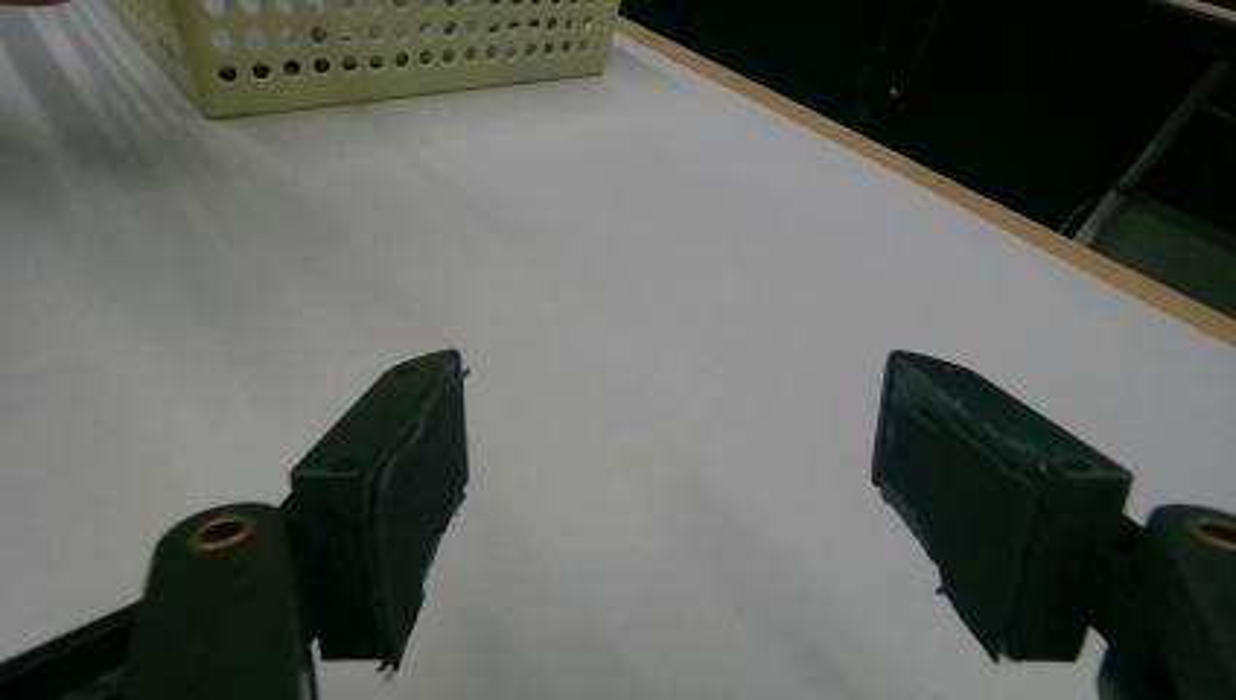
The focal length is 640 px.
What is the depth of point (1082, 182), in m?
1.485
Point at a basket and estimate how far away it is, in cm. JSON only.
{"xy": [362, 48], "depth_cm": 33.9}
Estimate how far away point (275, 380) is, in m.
0.197
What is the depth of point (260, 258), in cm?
24.0
